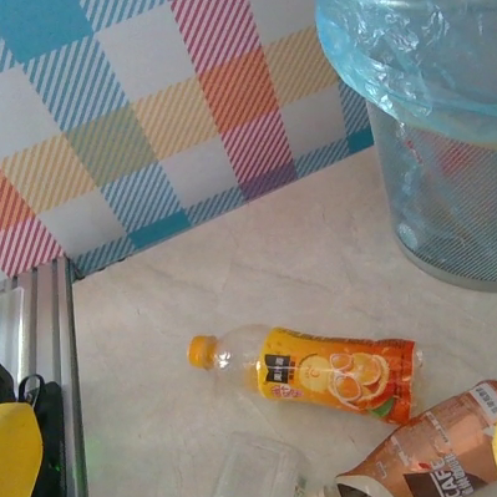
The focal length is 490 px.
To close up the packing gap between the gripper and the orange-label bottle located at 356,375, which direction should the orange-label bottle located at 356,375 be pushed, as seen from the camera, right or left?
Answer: left
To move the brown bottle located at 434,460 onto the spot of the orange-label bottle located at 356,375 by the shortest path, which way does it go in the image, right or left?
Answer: left
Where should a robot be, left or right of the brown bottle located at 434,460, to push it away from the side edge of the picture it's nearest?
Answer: right
